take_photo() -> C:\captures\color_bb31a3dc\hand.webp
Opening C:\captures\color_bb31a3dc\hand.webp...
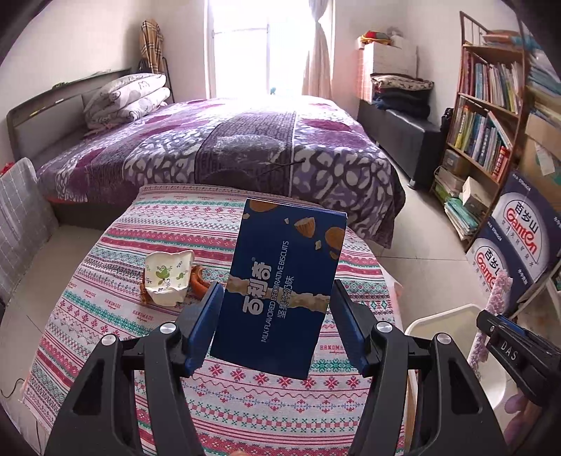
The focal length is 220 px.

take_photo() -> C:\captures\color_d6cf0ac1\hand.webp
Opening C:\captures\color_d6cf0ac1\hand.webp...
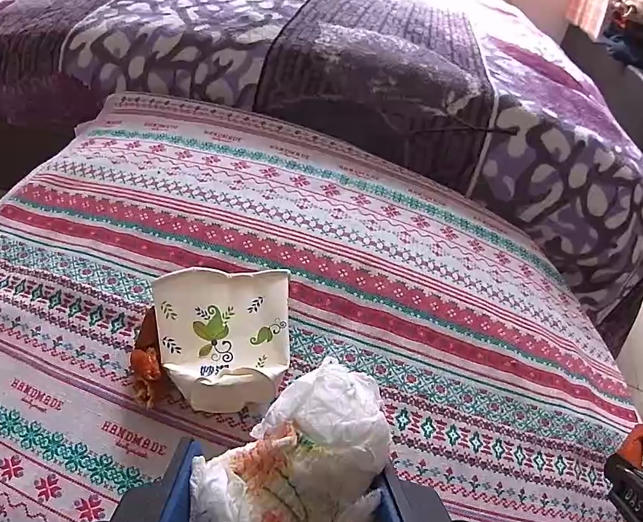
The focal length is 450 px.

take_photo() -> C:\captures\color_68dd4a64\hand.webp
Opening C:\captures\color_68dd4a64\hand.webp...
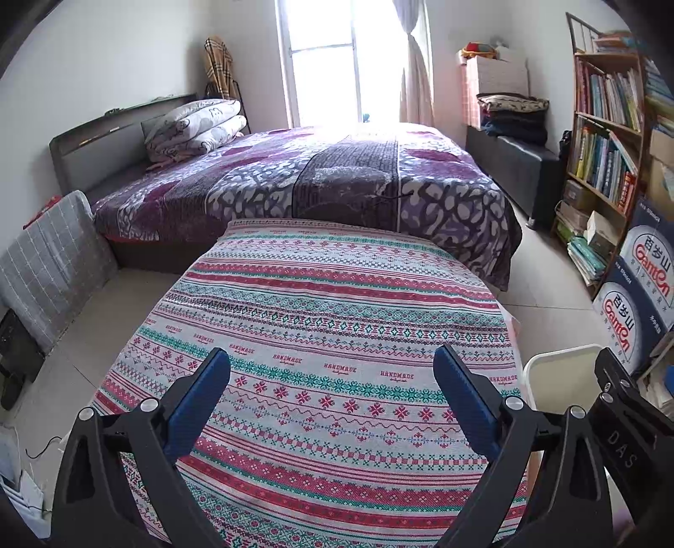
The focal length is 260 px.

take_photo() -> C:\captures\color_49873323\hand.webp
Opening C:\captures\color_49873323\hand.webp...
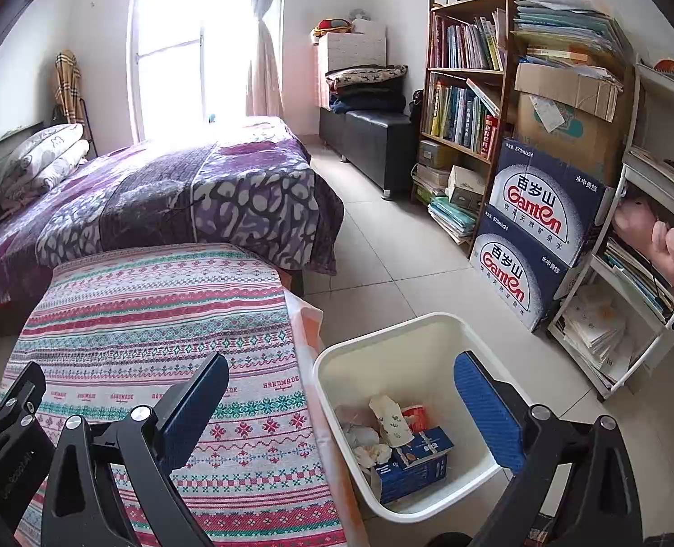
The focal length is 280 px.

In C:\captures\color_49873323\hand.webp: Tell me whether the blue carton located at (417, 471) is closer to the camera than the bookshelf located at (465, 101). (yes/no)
Yes.
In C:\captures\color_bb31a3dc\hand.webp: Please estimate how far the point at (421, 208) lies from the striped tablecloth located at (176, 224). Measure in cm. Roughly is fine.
114 centimeters.
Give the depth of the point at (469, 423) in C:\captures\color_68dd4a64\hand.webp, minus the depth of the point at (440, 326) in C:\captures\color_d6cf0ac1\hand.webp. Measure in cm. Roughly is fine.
-25 centimeters.
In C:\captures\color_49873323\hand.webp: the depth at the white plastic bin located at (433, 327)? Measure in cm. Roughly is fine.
37 centimeters.
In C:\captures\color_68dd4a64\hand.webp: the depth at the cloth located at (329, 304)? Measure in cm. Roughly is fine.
40 centimeters.
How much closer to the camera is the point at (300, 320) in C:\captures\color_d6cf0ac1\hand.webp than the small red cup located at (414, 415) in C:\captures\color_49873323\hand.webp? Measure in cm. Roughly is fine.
15 centimeters.
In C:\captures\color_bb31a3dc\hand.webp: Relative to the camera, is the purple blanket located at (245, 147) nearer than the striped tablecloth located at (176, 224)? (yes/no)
No.
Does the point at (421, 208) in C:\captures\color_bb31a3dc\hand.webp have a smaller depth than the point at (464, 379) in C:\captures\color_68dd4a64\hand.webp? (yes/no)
No.
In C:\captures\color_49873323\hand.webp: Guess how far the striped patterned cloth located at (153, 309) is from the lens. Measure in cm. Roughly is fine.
36 centimeters.
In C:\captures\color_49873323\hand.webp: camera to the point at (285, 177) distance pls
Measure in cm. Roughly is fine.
58 centimeters.
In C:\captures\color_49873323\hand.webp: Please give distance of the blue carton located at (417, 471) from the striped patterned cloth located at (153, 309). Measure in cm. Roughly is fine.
49 centimeters.
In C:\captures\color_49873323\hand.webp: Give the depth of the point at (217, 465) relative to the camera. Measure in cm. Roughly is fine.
20 centimeters.
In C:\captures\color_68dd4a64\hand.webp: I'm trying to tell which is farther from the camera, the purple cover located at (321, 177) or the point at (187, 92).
The point at (187, 92).
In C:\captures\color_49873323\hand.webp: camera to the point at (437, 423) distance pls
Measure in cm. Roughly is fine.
44 centimeters.
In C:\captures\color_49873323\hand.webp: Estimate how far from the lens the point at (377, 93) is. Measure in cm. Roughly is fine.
154 centimeters.
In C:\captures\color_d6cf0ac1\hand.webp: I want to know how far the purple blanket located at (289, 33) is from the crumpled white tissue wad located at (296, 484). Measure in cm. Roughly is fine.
52 centimeters.
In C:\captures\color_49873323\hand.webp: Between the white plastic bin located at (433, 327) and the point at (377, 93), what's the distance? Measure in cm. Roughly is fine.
173 centimeters.
